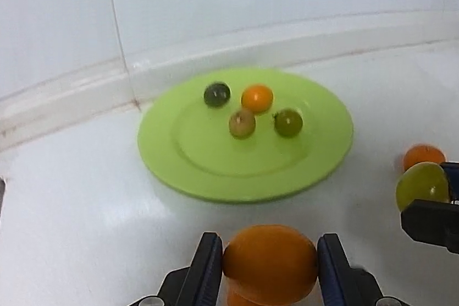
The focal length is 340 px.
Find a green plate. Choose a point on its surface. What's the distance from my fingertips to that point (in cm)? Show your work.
Where the fingertips would meet: pixel (269, 244), depth ≈ 13.1 cm
Green plate: pixel (189, 147), depth ≈ 32.9 cm
Forward = object depth − fingertip depth = 32.9 − 13.1 = 19.8 cm
Right of the fingertips ≈ -7.9 cm
Down from the fingertips ≈ -4.4 cm
Distance = √(forward² + right² + down²) = √(19.8² + (-7.9)² + (-4.4)²) = 21.8 cm
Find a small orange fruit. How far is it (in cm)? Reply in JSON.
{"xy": [421, 152], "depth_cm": 28.5}
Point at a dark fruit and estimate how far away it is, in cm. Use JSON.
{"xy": [216, 94], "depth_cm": 36.8}
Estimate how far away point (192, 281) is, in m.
0.09
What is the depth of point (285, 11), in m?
0.43
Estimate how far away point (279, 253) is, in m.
0.11
